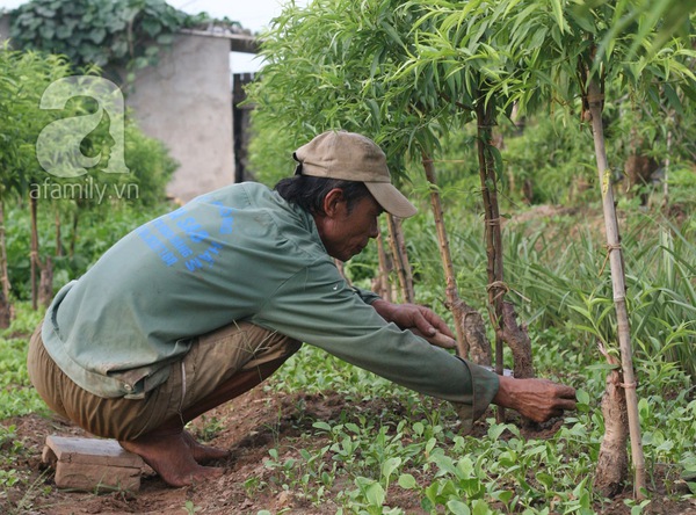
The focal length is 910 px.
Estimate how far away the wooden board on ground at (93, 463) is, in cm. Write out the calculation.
Edges: (41, 460), (144, 467)
Real span: about 36.4 cm
Span in pixels = sqrt((144 - 41)^2 + (467 - 460)^2) = 103 px
Distance from the camera = focal length * real span / span in pixels = 910 * 36.4 / 103 = 321.6 cm
